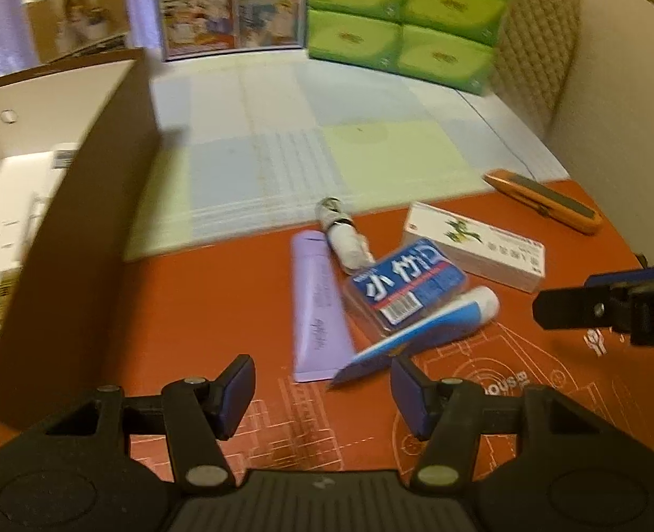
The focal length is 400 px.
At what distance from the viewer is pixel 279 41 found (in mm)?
534

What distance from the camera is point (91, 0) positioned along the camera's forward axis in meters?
0.332

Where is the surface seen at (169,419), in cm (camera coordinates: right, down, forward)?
(-3.5, 3.4, 7.8)

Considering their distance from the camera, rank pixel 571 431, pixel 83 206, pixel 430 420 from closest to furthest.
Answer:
pixel 571 431 < pixel 430 420 < pixel 83 206

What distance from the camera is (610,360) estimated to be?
10.85 inches

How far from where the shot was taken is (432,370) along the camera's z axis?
0.884 feet

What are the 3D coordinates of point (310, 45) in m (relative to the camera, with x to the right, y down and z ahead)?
(-0.024, -0.321, 0.512)

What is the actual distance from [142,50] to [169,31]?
230 mm

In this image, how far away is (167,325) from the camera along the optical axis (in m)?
0.277

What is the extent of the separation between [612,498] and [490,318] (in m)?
0.244

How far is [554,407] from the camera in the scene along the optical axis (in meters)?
0.079

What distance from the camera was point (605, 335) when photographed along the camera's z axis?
290 mm

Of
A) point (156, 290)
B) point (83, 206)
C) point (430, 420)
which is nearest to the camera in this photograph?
point (430, 420)

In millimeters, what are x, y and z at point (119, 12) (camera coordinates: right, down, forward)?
(-259, -318, 370)

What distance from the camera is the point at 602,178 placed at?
79.6 centimetres

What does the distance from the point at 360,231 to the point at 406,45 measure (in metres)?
0.313

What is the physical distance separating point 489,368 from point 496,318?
0.046 metres

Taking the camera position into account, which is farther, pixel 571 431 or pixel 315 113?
pixel 315 113

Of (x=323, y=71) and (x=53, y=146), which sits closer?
(x=53, y=146)

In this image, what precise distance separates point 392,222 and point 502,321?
13.2 cm

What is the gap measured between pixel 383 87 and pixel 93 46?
39.3 cm

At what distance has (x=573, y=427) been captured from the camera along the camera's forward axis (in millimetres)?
71

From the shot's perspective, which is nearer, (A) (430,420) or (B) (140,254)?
(A) (430,420)
